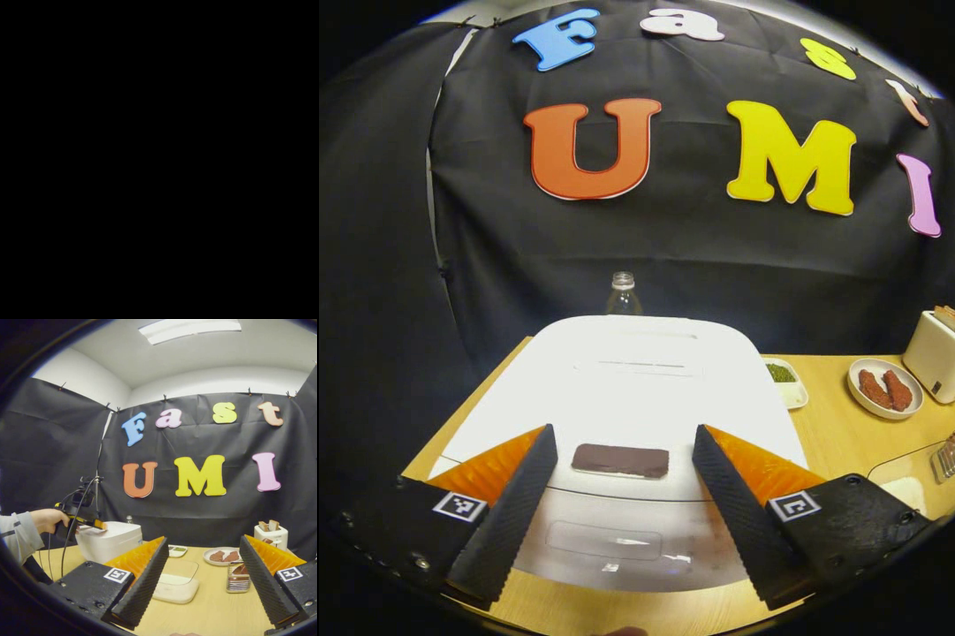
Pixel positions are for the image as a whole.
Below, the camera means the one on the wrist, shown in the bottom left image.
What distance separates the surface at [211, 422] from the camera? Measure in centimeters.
101.5 centimeters
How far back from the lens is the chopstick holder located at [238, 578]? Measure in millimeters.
251 millimeters
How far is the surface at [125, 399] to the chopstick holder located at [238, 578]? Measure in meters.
2.829 meters
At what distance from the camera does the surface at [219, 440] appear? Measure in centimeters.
95.2 centimeters
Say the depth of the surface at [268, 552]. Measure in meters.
0.080 meters
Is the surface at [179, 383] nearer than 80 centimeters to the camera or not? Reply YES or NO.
NO
